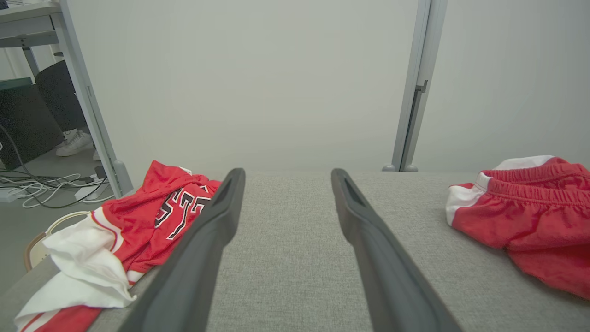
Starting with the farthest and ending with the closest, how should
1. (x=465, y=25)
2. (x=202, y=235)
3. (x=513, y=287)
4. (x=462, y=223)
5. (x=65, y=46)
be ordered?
(x=65, y=46)
(x=465, y=25)
(x=462, y=223)
(x=513, y=287)
(x=202, y=235)

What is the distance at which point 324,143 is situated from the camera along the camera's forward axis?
2.338 feet

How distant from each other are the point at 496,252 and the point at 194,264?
0.315 metres

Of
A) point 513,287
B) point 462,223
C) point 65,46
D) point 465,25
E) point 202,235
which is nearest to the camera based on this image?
point 202,235

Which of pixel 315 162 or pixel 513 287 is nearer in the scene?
pixel 513 287

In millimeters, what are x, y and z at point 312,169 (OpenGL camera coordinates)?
(59, -31, -753)

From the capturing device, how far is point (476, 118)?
64.5 centimetres

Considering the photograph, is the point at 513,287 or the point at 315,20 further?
the point at 315,20

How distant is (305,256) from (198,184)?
0.602ft

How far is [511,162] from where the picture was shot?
10.63 inches

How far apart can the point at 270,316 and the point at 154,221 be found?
0.178 metres

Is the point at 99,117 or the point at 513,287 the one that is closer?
the point at 513,287

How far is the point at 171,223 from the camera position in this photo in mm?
275

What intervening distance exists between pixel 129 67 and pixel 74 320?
69.5cm

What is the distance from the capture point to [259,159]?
0.752 m

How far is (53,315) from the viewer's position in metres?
0.180

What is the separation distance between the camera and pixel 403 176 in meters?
0.423

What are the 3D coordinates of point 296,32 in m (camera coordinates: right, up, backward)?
(0.004, 0.339, -0.588)

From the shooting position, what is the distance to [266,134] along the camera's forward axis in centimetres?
71.3

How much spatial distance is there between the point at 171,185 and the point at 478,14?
777mm

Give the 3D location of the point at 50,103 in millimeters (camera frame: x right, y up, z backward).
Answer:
(-1537, 362, -1331)

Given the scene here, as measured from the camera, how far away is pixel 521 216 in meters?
0.217

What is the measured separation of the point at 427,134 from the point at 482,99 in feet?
0.558
